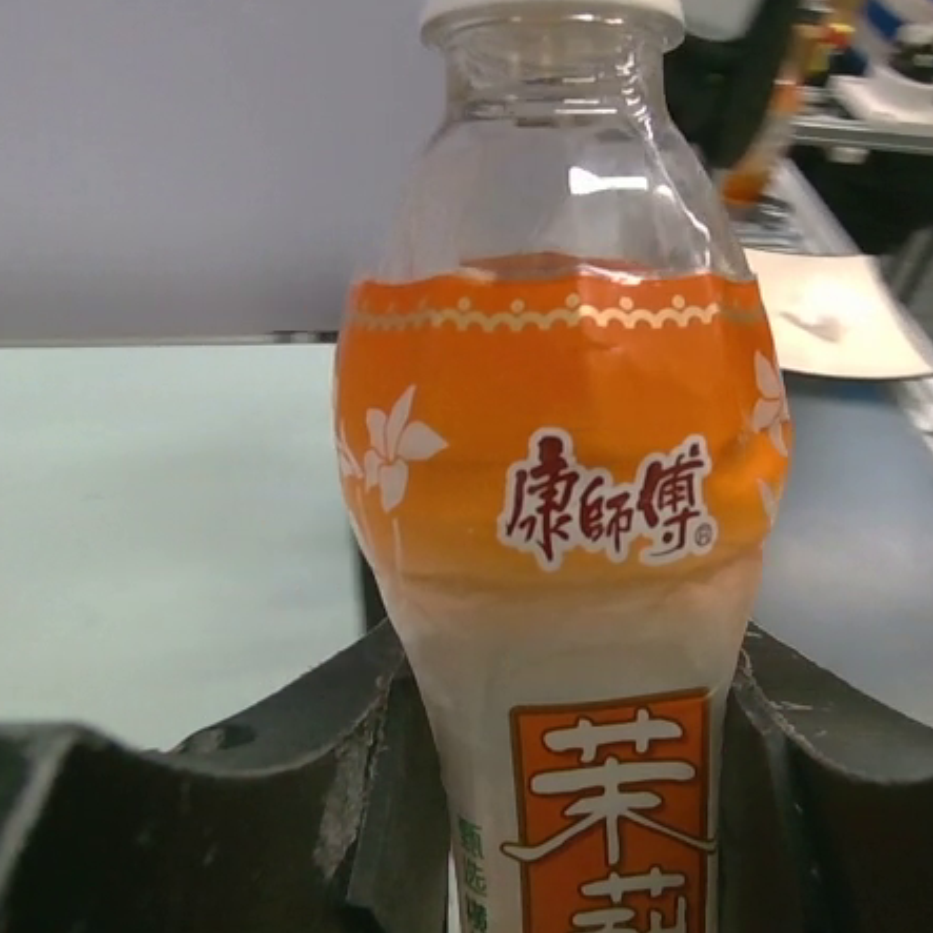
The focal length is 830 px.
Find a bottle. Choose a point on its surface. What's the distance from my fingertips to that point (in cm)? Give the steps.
Where the fingertips would meet: pixel (574, 586), depth ≈ 14.9 cm
Bottle: pixel (561, 403), depth ≈ 8.2 cm
Forward = object depth - fingertip depth = 8.2 - 14.9 = -6.7 cm
Right of the fingertips ≈ 0.0 cm
Down from the fingertips ≈ -2.6 cm
Straight-line distance = √(forward² + right² + down²) = √((-6.7)² + 0.0² + (-2.6)²) = 7.2 cm
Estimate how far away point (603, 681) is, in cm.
9.0
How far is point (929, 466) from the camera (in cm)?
77.1
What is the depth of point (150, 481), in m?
0.594
